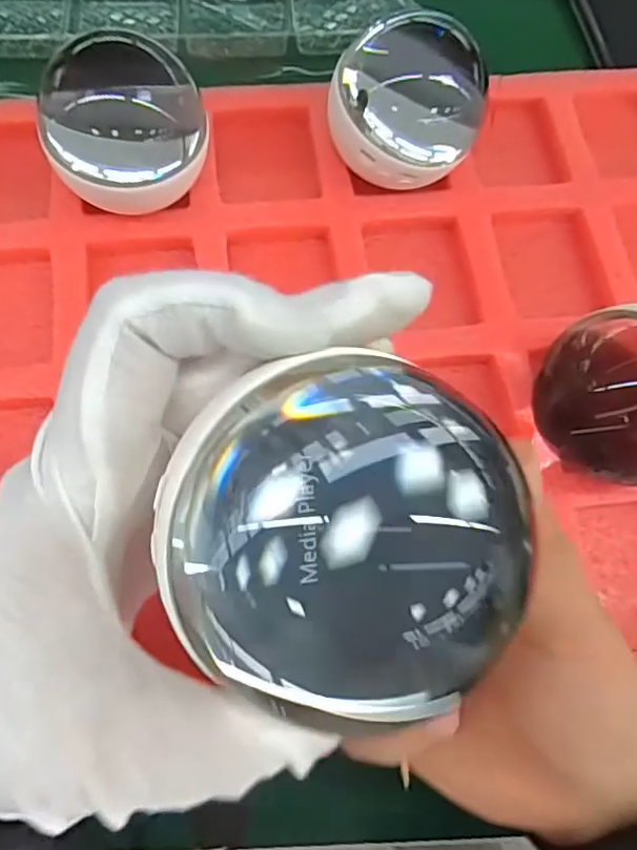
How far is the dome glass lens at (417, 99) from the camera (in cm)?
29.6
